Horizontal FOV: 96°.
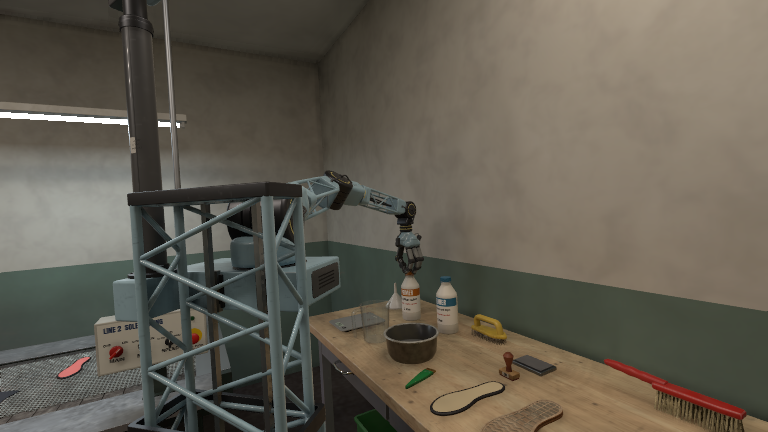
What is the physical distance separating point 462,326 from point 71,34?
3.154m

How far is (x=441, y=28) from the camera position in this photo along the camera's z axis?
168.6 centimetres

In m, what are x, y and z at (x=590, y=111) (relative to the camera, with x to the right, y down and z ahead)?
(0.646, -0.327, 1.091)

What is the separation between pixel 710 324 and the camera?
86.5cm

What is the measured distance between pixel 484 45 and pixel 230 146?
221.2 centimetres

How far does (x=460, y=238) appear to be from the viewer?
1655mm

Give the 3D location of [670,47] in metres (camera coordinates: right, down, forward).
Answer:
(0.742, -0.436, 0.903)

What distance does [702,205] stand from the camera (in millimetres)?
866

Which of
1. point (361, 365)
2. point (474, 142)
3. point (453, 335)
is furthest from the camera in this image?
point (474, 142)

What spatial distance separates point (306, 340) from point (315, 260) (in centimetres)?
21.1

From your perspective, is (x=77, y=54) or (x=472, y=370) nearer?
(x=472, y=370)

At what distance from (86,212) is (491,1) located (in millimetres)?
2835

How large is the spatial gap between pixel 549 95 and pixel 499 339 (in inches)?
34.91

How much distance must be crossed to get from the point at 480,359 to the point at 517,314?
30.8 cm

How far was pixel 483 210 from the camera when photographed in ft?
4.969

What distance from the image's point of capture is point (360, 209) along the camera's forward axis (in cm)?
261.2

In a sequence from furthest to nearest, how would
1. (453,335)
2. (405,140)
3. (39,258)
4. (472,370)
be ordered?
(39,258) → (405,140) → (453,335) → (472,370)

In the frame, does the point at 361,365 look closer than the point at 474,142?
Yes

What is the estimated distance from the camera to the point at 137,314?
636 mm

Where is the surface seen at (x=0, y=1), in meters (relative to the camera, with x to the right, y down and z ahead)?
(-2.319, -1.297, 2.110)

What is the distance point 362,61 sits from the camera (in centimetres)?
244.0

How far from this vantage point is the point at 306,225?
3.183 meters

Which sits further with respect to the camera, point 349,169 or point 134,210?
point 349,169
